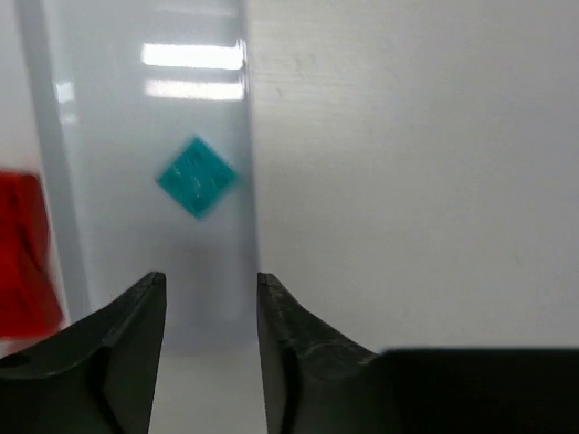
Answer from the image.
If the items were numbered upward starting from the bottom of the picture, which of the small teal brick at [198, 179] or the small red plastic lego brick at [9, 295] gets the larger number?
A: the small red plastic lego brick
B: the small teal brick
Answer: B
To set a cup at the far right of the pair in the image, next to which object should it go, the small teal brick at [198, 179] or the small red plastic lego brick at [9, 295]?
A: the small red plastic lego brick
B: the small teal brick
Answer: B
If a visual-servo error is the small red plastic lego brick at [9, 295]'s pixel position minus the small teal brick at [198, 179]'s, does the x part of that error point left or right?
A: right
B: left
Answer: B
